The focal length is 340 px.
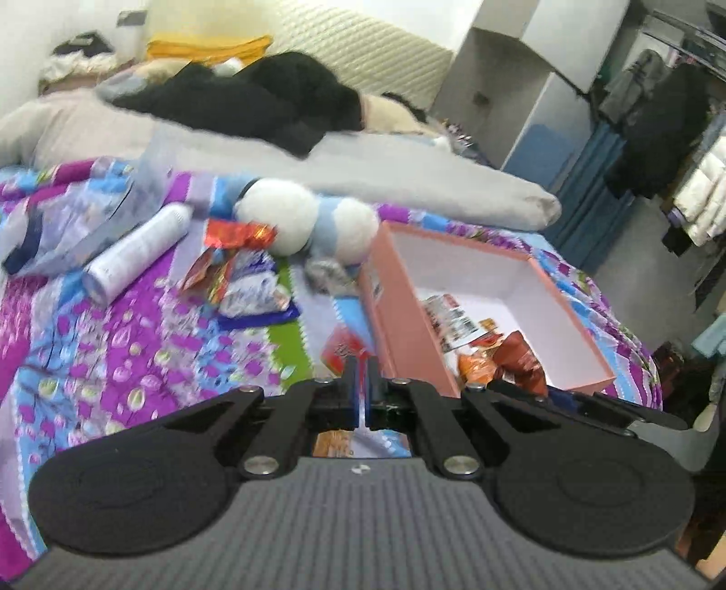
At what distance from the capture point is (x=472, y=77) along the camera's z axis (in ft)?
6.250

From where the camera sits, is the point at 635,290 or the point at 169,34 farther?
the point at 635,290

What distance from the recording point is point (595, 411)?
0.621ft

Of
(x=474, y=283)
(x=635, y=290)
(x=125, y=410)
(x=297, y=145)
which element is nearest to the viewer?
(x=125, y=410)

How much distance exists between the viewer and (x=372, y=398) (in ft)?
0.341

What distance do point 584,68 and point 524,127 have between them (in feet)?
2.159

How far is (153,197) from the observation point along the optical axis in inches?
16.38

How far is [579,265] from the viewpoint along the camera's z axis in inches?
88.08

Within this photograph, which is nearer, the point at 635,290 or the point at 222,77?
the point at 222,77

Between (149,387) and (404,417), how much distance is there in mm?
314

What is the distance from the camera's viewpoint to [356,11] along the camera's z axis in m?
1.440

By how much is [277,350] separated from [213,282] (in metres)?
0.122

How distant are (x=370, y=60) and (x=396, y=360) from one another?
1862 mm

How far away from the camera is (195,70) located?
71.7 cm

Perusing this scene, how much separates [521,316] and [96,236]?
737 millimetres

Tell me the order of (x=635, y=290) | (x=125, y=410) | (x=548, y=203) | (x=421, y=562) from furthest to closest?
1. (x=635, y=290)
2. (x=548, y=203)
3. (x=125, y=410)
4. (x=421, y=562)

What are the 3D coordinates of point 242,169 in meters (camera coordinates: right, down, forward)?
(-0.237, -0.228, 0.616)

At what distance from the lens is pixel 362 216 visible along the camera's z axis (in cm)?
53.0

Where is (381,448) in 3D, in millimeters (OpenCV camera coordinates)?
(21, 180, 345)

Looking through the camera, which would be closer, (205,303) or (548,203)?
(205,303)

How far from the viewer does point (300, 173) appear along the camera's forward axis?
68.3 cm

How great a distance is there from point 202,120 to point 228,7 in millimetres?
1233

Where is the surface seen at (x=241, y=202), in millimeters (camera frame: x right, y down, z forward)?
(-193, -132, 509)
